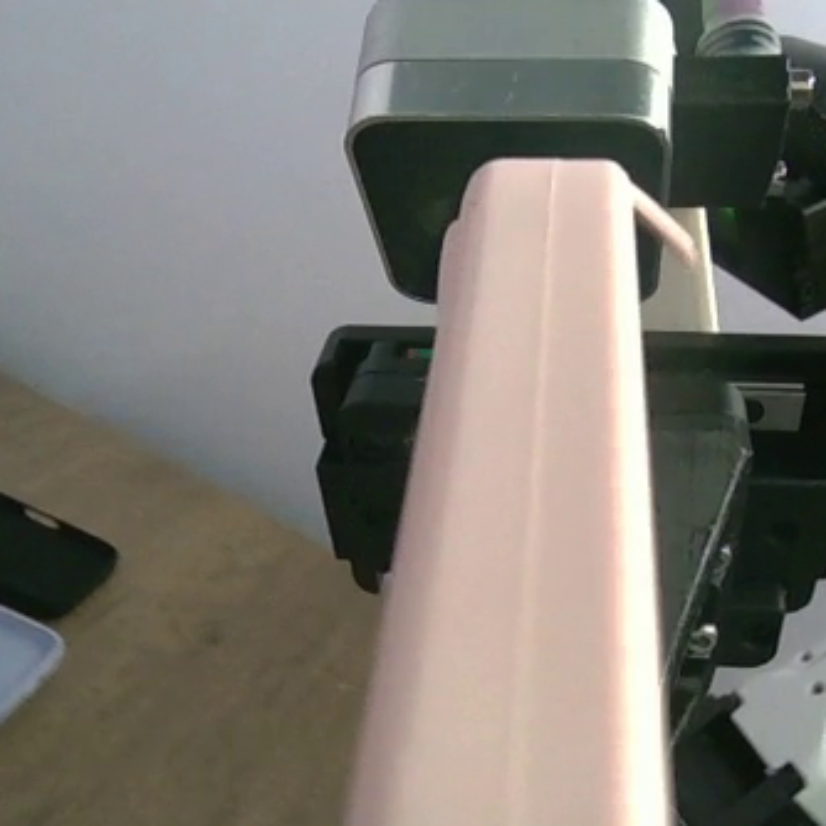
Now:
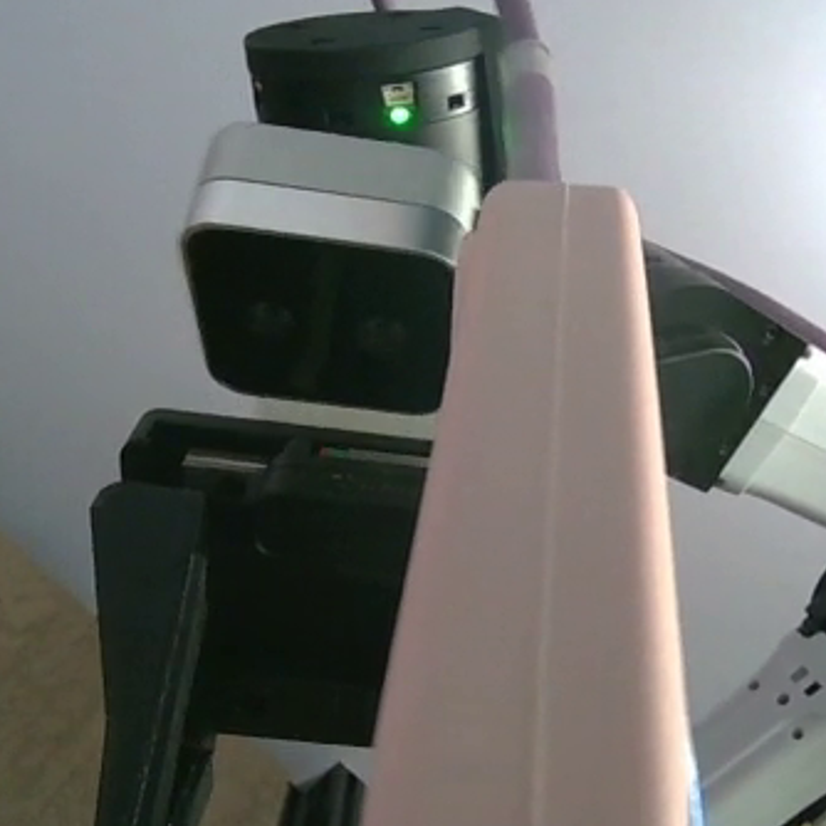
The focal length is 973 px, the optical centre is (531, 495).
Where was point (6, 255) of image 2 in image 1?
[171, 243]
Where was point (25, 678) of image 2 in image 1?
[261, 611]
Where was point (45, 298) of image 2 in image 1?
[213, 271]
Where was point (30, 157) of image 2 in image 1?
[164, 145]
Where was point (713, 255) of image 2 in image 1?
out of view
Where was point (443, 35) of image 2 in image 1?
moved
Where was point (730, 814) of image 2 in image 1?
out of view
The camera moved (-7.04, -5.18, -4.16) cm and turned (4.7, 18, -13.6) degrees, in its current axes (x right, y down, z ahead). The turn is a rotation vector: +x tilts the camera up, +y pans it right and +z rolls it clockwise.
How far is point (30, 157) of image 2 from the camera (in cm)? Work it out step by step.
In image 1: (164, 145)
Lens distortion: small
With the camera's turn undone = (164, 145) rotated by (-4.7, -18, 13.6) degrees = (-117, 55)
Parallax in x = -117 - 30 = -147 px
Pixels from centre = -117 - 531 = -648 px
Depth = (focal length * move right - pixels from centre * move ahead) / parallax = (973 * (-7.04) - (-648) * (-4.16)) / (-147) = (-6849.92 - 2695.68) / (-147) = -9545.6 / (-147) = 64.9 cm
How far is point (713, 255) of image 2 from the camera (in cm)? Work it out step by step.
In image 1: out of view, so can't triangulate
Depth: about 70.7 cm
